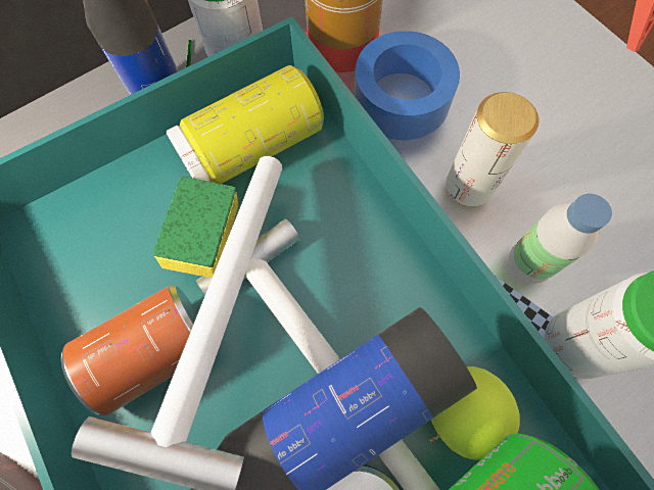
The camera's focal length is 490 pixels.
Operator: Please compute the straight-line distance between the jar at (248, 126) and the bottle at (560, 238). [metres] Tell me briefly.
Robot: 0.308 metres or so.
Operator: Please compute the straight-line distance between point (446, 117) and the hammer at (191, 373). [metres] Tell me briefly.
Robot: 0.405 metres or so.
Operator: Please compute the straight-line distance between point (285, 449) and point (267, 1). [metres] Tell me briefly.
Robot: 0.555 metres or so.
